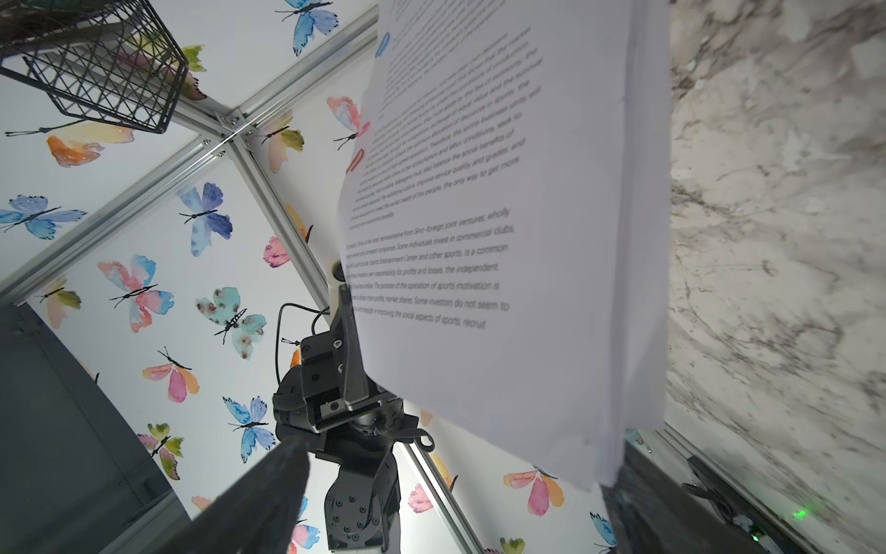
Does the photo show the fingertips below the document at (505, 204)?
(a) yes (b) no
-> (a)
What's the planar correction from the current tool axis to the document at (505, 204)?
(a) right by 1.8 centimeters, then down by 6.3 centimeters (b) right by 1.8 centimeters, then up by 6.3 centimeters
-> (b)
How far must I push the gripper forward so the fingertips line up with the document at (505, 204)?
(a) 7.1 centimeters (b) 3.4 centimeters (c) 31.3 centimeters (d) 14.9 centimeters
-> (b)
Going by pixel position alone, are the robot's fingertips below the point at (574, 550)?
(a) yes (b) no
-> (b)
